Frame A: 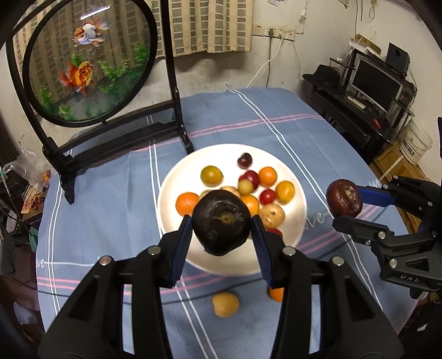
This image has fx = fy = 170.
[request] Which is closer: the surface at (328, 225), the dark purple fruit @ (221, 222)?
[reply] the dark purple fruit @ (221, 222)
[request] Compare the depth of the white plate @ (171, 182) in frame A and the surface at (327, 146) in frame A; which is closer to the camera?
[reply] the white plate @ (171, 182) in frame A
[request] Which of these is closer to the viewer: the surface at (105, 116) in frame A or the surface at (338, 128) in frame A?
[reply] the surface at (105, 116) in frame A
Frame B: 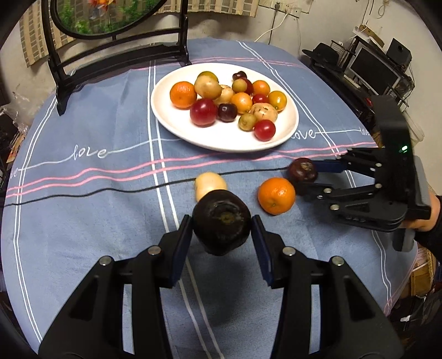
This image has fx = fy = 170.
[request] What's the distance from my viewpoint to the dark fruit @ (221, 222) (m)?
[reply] roughly 0.113 meters
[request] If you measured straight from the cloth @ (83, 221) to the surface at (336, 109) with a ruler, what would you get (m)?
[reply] roughly 0.560 meters
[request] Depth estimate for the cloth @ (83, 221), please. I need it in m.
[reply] roughly 0.156 meters
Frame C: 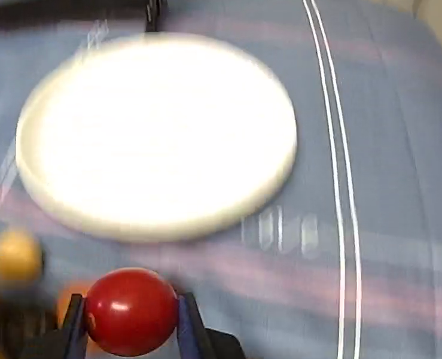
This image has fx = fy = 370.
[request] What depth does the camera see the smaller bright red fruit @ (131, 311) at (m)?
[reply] roughly 0.105 meters
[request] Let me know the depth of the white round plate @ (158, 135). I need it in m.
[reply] roughly 0.343 meters
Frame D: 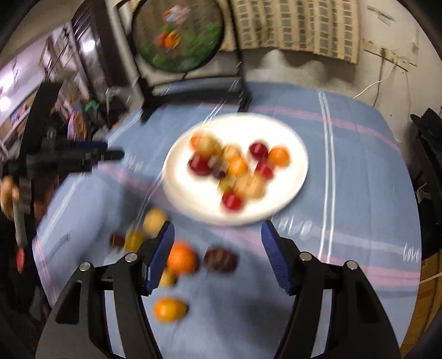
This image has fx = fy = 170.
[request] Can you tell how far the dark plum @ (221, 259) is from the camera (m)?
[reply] roughly 0.195 meters
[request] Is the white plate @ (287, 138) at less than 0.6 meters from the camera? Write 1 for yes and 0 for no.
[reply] 1
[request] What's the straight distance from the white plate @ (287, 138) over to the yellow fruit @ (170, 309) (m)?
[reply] roughly 0.336 meters
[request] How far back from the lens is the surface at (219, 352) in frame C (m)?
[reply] roughly 0.085 meters
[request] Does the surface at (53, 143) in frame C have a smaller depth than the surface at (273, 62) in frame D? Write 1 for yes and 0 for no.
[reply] 1
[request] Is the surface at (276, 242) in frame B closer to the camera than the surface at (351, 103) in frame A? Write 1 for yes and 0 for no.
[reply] 1
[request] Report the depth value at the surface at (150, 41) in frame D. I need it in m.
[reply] roughly 0.339 meters
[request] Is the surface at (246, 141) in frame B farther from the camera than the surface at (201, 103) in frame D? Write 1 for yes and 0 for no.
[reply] 0
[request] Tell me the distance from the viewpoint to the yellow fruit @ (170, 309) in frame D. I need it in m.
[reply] roughly 0.153 meters
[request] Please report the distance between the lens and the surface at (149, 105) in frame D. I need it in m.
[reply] roughly 0.520 meters
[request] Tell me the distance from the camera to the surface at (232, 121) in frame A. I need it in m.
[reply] roughly 0.436 meters
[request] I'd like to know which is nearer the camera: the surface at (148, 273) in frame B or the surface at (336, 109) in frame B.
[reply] the surface at (148, 273) in frame B
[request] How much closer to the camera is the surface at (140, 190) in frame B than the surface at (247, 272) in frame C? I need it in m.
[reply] 0.072 meters
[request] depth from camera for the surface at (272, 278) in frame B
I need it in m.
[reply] roughly 0.064 meters
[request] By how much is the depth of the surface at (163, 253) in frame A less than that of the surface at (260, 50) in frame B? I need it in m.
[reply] 0.369 meters
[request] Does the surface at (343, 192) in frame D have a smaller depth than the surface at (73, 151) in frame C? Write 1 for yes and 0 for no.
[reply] 1
